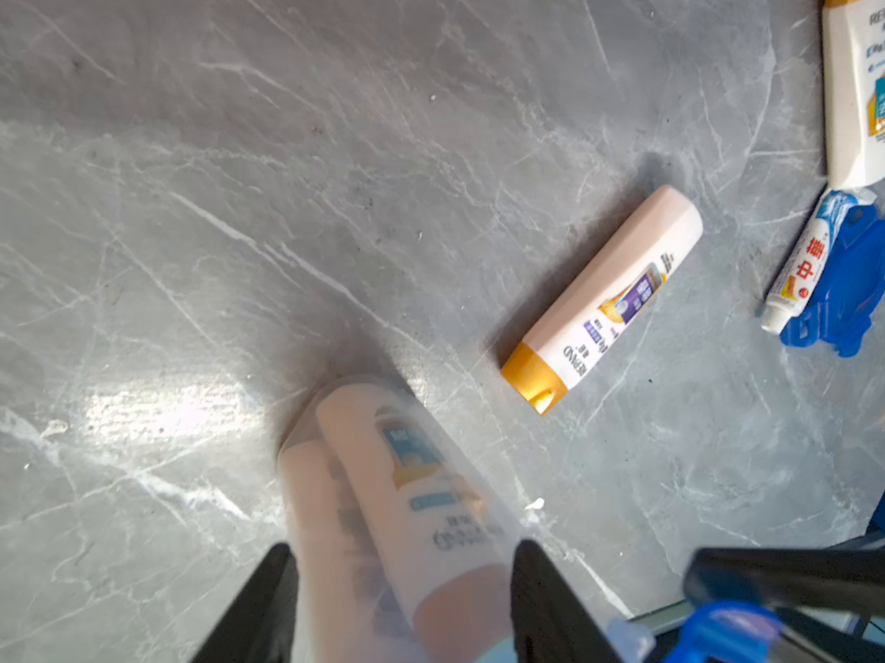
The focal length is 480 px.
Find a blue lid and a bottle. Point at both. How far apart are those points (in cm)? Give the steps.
Blue lid: at (870, 246), depth: about 33.0 cm
Bottle: at (574, 333), depth: about 22.8 cm
Gap in the image plane: about 24.4 cm
Depth gap = 33.0 - 22.8 = 10.2 cm
Straight-line distance = sqrt(gap in the image plane^2 + depth gap^2) = sqrt(24.4^2 + 10.2^2) = 26.4 cm
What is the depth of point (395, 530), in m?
0.142
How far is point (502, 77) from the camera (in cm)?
20.2
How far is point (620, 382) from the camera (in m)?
0.288
